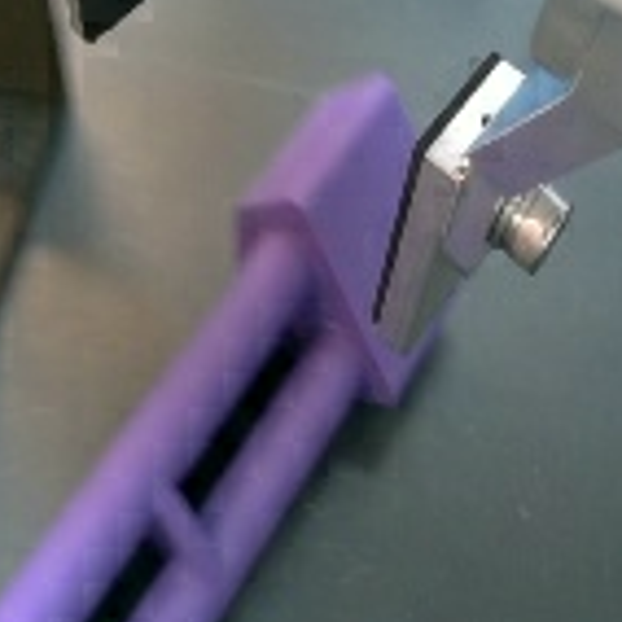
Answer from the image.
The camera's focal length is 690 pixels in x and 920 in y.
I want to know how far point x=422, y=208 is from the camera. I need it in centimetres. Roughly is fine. 12
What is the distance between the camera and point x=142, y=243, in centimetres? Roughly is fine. 22
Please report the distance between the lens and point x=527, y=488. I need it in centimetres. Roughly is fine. 20
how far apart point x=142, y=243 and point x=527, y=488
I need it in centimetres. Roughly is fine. 13
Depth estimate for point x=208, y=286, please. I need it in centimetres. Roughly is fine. 22
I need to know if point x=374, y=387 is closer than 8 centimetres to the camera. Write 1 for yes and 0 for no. 0
